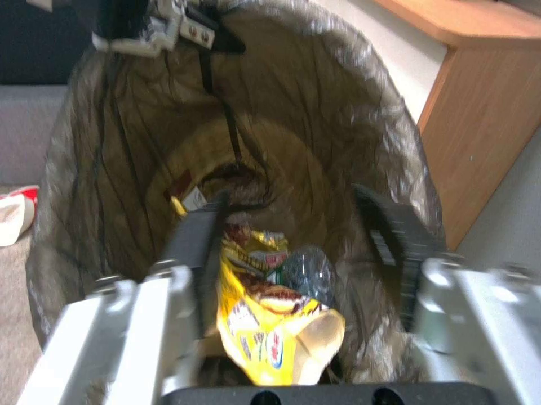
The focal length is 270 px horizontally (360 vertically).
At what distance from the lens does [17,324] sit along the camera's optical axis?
43.9cm

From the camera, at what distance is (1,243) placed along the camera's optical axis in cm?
54.6

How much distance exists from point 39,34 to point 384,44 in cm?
62.5

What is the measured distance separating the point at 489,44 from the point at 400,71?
108 millimetres

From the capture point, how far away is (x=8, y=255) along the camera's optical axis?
53.6cm

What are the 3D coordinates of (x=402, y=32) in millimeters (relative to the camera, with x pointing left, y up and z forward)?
(-193, 188, 405)

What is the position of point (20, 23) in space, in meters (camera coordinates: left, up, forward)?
(0.459, 0.243, 0.496)

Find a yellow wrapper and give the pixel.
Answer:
(265,314)

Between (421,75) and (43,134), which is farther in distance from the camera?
(43,134)

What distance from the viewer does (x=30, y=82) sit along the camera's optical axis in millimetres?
542

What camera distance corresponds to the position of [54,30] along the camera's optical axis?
521 millimetres

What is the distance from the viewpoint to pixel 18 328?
0.436 m

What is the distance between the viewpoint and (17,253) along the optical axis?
54.2cm

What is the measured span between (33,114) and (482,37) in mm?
796

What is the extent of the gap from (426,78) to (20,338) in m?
0.680

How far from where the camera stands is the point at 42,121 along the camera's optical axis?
1.891 feet
